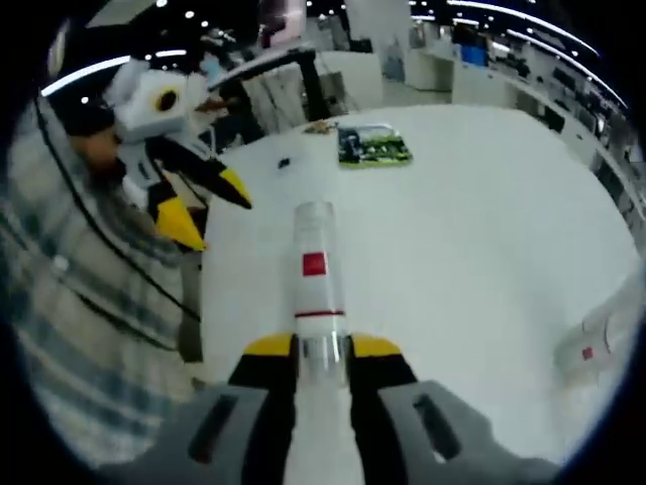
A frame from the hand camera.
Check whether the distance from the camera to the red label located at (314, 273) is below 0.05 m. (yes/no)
No
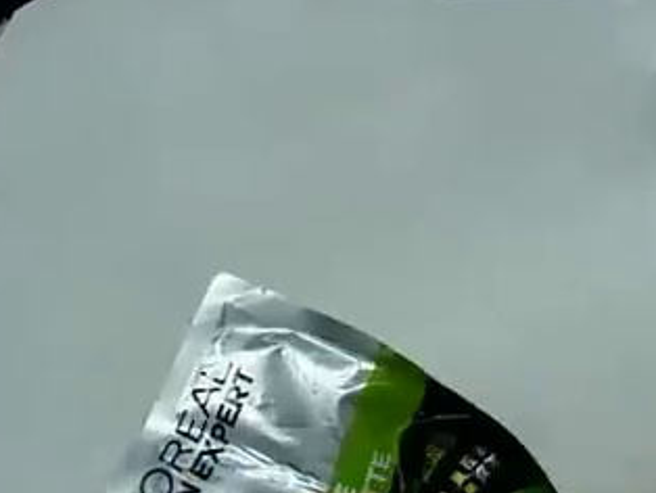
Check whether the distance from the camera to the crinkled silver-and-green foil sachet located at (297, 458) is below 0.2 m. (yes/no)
Yes
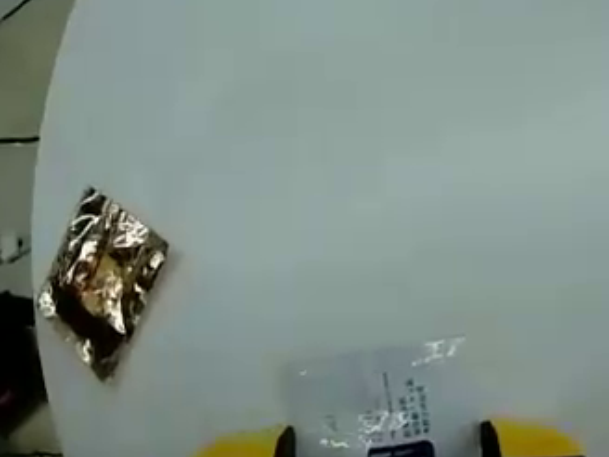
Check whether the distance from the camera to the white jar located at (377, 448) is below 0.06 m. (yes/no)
No
